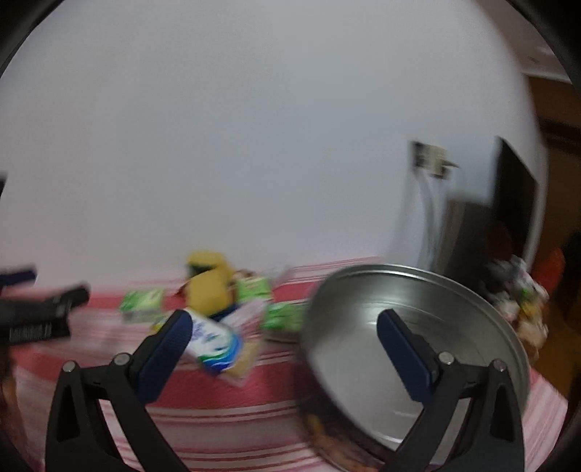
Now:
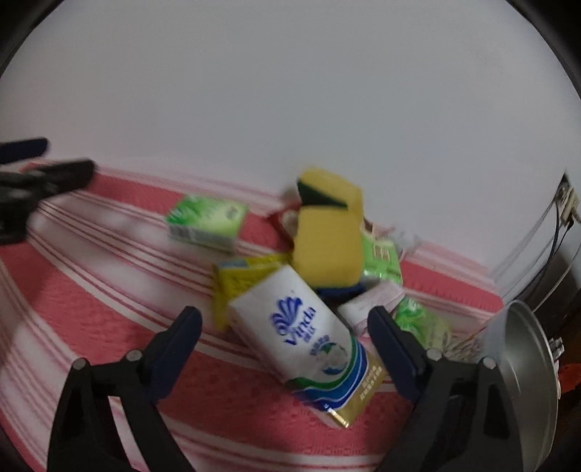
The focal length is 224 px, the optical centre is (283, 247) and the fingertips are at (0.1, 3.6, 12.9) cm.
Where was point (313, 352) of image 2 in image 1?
[206, 341]
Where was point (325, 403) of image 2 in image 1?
[220, 366]
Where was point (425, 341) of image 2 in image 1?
[291, 321]
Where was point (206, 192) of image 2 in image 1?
[137, 289]
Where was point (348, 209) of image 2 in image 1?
[216, 269]
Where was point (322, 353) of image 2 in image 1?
[212, 341]
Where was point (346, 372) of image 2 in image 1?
[230, 347]
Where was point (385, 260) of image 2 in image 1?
[256, 289]
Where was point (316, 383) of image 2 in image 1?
[212, 356]
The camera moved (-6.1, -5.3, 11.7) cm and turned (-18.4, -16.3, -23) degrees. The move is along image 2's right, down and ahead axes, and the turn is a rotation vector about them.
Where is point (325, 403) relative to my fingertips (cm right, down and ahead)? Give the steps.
Match in image 1: (220, 366)
Lens distortion: too large to triangulate
Depth ≈ 11.0 cm
Right of the camera ≈ 2.6 cm
Down from the camera ≈ 9.4 cm
From the fingertips = (right, down, depth) − fingertips = (2.6, 9.4, 11.0) − (0.1, 3.6, 12.9) = (2.5, 5.8, -1.9) cm
Between the fingers? no
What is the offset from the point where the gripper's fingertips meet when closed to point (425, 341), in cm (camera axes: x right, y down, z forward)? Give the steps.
Match in image 1: (291, 321)
Lens distortion: too large to triangulate
Depth ≈ 15.6 cm
Right of the camera ≈ 12.5 cm
Down from the camera ≈ 8.2 cm
From the fingertips = (right, down, depth) − fingertips = (12.5, 8.2, 15.6) − (0.1, 3.6, 12.9) = (12.4, 4.6, 2.7) cm
Between the fingers? no
